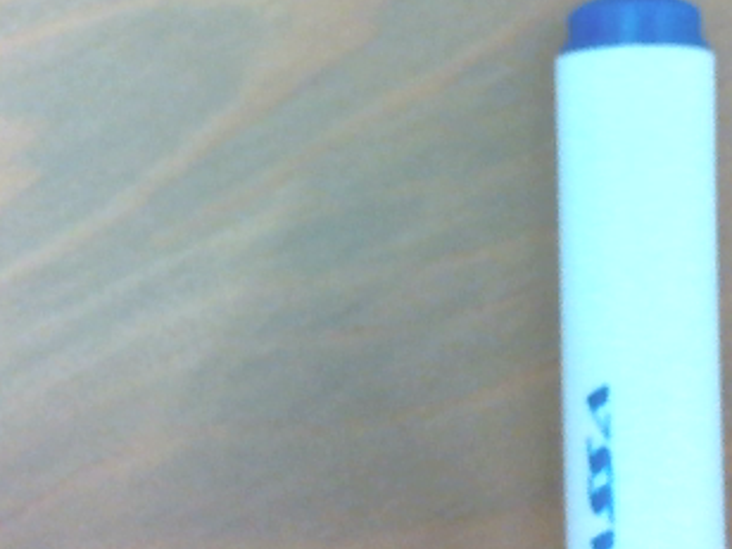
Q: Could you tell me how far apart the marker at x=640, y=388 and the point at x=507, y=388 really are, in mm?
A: 21 millimetres.
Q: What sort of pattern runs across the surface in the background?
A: It has soft, wavy streaks like wood grain, running diagonally in brownish and greyish tones.
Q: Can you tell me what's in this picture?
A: A white marker with a blue end and partly visible dark blue lettering lies along the right side of a surface that looks like wood.
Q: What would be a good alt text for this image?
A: Blurry close-up of a white and blue marker on a wood-grain surface.
